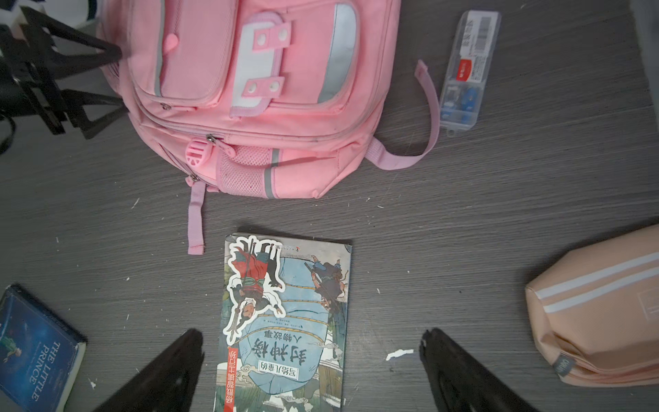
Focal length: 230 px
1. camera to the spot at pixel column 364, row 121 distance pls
Approx. 246 millimeters.
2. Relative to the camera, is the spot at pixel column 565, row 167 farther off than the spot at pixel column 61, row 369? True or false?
False.
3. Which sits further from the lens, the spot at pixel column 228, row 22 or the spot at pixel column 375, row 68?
The spot at pixel column 228, row 22.
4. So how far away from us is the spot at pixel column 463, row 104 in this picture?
Approx. 262 millimeters.
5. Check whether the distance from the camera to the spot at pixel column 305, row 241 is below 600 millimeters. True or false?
True.
